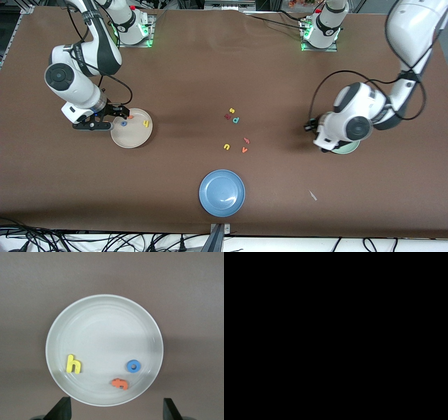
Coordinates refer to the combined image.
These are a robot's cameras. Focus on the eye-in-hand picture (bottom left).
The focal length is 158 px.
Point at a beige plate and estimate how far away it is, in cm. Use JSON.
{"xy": [105, 307], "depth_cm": 26.3}
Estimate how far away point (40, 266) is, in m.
0.249
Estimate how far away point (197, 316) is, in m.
0.299
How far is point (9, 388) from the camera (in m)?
0.285
